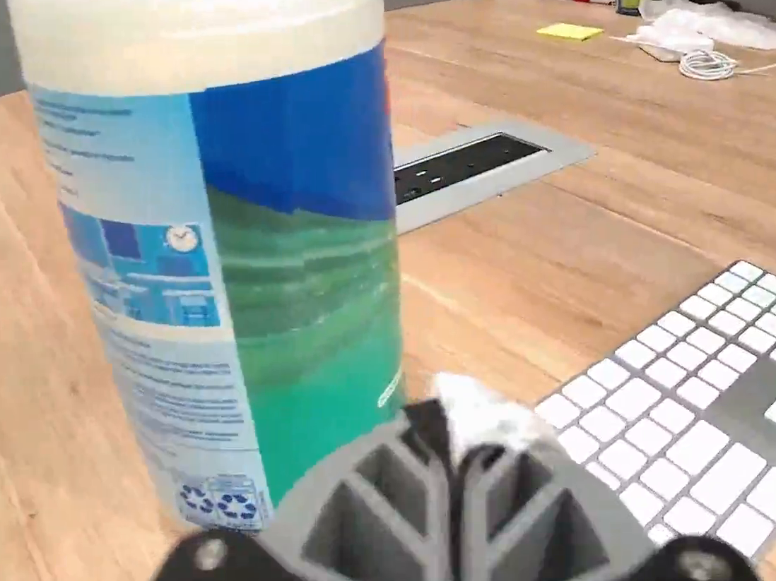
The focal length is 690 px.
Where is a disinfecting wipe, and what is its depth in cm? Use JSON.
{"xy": [202, 66], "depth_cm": 16.0}
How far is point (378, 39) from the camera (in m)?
0.198
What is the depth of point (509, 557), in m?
0.084
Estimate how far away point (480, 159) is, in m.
0.590
